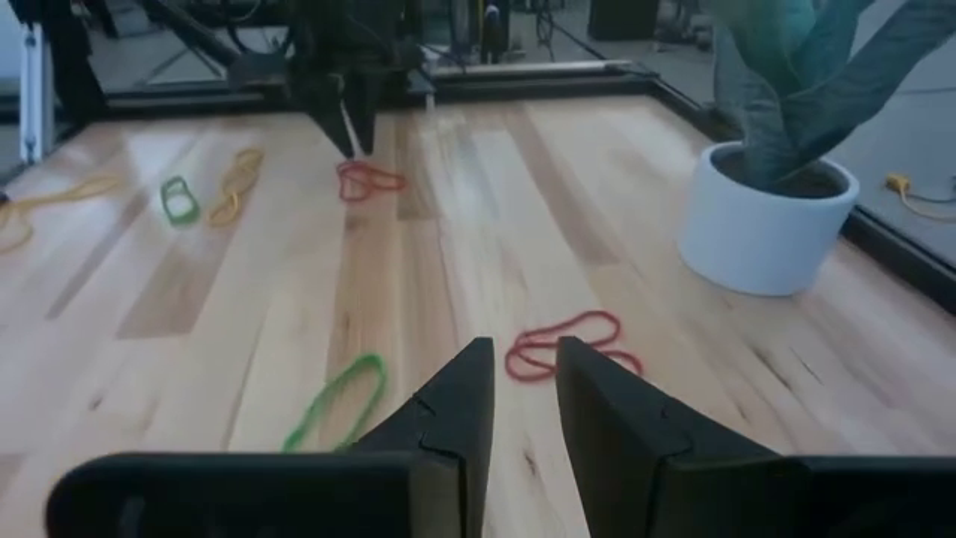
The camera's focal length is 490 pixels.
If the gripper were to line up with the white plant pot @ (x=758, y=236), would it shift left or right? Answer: right
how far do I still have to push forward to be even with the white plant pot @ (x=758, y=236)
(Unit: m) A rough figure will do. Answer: 0.21
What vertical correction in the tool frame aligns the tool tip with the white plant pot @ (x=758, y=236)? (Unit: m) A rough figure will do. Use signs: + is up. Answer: -0.03
